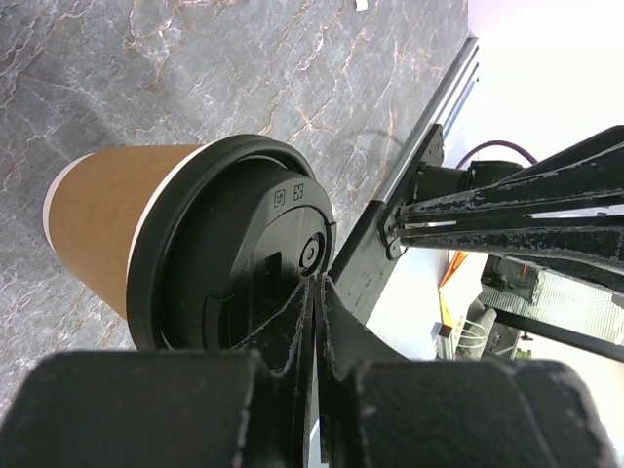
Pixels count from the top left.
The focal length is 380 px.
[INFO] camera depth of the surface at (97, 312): 19.2 cm.
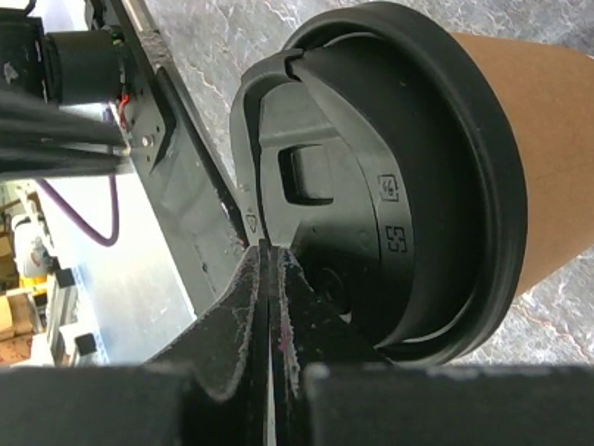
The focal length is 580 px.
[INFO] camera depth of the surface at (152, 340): 60.7 cm.
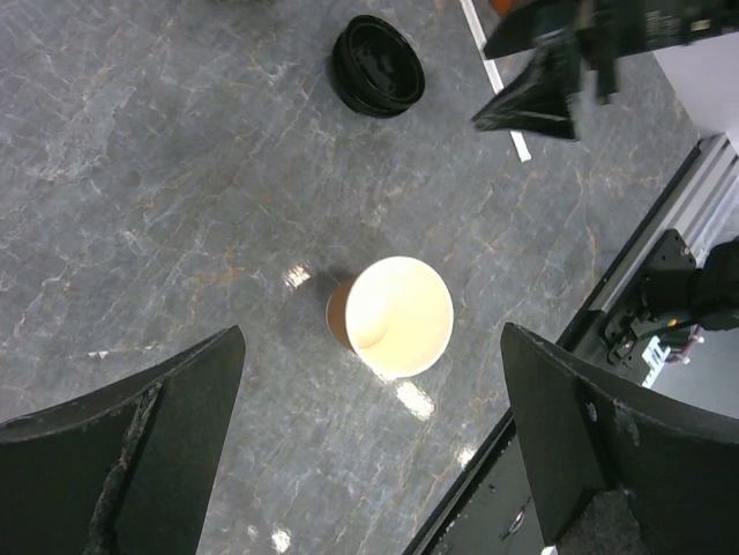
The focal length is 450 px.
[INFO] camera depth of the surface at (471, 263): 47.6 cm.
